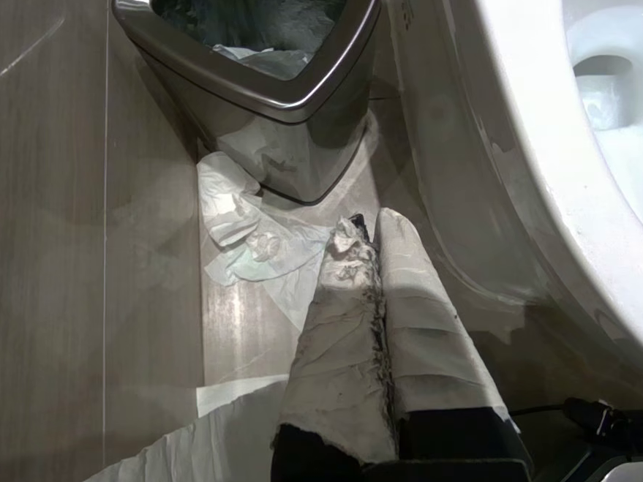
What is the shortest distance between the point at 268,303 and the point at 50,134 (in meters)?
0.39

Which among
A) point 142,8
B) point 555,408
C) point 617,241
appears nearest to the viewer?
point 617,241

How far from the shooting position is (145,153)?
0.55 metres

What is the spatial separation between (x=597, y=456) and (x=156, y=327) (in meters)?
0.46

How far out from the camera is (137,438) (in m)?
0.46

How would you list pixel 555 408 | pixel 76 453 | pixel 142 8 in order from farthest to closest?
pixel 555 408 > pixel 142 8 > pixel 76 453

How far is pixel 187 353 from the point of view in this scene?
619mm

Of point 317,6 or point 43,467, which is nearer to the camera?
point 43,467

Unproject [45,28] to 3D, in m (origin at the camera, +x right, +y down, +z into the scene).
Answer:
(-0.214, -0.165, 0.378)

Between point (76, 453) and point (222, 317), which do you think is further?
point (222, 317)

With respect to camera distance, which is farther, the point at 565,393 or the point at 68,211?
the point at 565,393

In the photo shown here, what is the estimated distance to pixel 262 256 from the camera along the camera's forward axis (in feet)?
2.30

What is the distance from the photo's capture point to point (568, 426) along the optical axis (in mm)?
535

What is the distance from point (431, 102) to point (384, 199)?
158 mm

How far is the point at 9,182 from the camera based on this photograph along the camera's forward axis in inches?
12.63

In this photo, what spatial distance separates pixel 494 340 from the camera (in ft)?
2.21

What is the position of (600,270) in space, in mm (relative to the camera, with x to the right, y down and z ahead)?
(161, 17, 275)

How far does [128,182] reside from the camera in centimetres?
49.9

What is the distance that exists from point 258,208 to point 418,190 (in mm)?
247

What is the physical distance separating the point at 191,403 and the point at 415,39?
564 mm

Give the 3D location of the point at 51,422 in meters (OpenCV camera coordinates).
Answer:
(-0.191, 0.128, 0.337)

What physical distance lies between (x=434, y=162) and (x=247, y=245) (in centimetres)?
29.3

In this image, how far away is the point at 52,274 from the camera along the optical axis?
357mm
